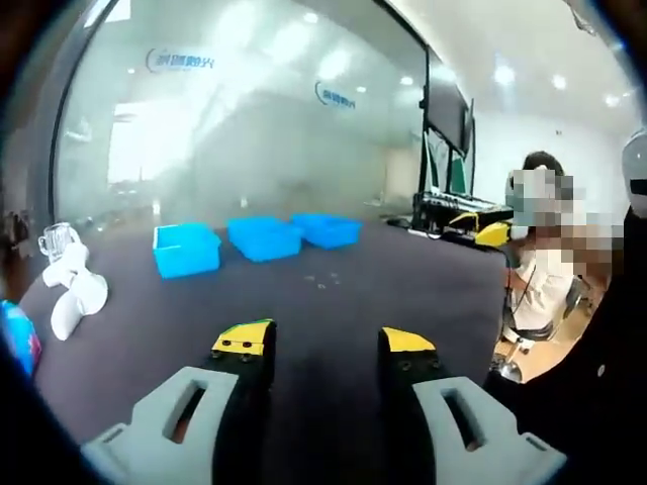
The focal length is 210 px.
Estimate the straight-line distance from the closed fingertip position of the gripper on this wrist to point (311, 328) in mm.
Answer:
108

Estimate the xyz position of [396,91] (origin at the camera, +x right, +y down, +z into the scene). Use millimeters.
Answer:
(413, -882, 1067)

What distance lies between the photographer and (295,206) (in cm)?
79.7

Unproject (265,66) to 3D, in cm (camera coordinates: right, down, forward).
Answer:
(-21.8, -56.9, 53.8)

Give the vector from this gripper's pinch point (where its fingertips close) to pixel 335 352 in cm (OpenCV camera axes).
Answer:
(0.8, 6.3, 6.0)

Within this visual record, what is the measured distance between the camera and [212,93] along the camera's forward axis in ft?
1.52

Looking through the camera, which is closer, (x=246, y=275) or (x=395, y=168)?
(x=246, y=275)

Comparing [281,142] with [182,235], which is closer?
[182,235]

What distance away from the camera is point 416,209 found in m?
0.80

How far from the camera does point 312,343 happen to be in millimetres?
195

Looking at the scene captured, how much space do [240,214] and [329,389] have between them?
2.020ft

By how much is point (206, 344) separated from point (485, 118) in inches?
166.44

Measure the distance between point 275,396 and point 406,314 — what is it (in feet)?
0.62

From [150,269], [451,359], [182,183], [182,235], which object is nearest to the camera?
[451,359]

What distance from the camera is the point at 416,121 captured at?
4.246 feet

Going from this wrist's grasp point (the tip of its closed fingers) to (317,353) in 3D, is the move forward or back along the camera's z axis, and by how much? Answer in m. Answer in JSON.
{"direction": "forward", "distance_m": 0.057}

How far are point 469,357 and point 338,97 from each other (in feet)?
3.15

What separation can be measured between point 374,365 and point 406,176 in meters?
1.36

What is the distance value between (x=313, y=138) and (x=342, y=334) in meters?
0.74

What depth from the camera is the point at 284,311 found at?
0.798 feet

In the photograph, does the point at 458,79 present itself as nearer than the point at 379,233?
No

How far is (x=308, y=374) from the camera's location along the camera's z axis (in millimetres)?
155

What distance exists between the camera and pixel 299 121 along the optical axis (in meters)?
0.70

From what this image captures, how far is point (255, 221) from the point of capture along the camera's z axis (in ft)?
1.65

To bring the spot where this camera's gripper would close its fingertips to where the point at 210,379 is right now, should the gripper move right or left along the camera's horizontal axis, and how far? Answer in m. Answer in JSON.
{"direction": "left", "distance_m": 0.037}

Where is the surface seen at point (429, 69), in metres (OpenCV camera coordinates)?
(0.368, -0.612, 0.556)

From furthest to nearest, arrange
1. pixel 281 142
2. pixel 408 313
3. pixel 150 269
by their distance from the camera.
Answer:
pixel 281 142 > pixel 150 269 > pixel 408 313
